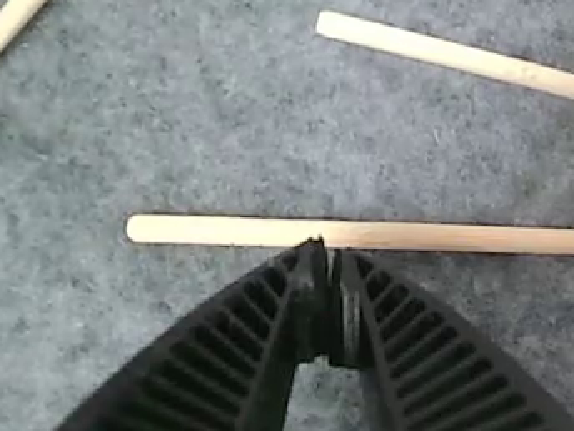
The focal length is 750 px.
The distance from the camera to the spot at (501, 416) is 9 centimeters.
A straight line from the spot at (60, 22) to the spot at (286, 57) would be 5 centimeters long.
The z-distance from the camera to the spot at (468, 423) is 9 centimeters.
Seen from the camera, the spot at (60, 22) lies at a depth of 17 centimeters.
Looking through the camera, the spot at (286, 57) is about 17 centimeters away.
The estimated depth of the spot at (521, 92) from the camera is 17 centimeters.
The spot at (529, 122) lies at roughly 17 centimeters from the camera.
The spot at (127, 271) is at a depth of 16 centimeters.
